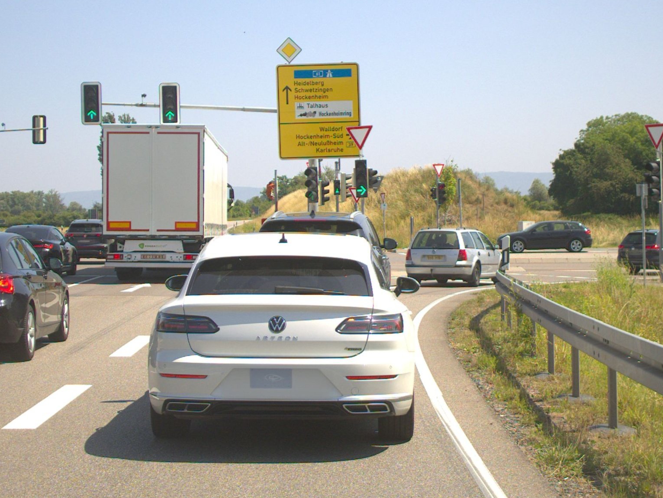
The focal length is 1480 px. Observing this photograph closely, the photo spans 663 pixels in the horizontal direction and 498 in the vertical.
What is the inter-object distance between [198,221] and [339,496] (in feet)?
94.5

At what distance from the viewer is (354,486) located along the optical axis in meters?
8.86

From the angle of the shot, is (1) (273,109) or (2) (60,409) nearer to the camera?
(2) (60,409)

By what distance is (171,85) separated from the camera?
4695cm

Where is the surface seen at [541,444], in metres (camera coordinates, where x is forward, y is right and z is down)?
(10.55, 1.49, 1.37)

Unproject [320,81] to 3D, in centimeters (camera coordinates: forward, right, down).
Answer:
(4730, -34, -530)

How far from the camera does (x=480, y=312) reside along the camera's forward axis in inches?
981

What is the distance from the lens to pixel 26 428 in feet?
36.0

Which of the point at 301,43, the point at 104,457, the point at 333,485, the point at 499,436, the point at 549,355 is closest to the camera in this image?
the point at 333,485

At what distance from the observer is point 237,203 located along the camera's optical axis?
3758cm

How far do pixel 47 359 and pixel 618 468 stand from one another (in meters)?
8.55

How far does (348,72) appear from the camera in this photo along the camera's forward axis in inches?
1864

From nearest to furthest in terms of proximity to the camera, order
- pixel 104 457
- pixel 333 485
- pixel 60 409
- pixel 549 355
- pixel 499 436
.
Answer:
pixel 333 485, pixel 104 457, pixel 499 436, pixel 60 409, pixel 549 355

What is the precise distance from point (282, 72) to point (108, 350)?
30442 mm

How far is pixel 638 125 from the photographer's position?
42.3 metres

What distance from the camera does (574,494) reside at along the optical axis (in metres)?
8.57

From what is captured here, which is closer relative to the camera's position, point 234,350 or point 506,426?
point 234,350

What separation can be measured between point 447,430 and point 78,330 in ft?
34.1

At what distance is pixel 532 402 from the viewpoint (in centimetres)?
1270

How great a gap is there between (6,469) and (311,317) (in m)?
2.09

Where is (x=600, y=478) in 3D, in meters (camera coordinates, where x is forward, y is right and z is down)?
(9.22, 1.67, 1.41)

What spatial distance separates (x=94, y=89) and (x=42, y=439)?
37.7 meters

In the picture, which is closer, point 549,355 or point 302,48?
point 549,355
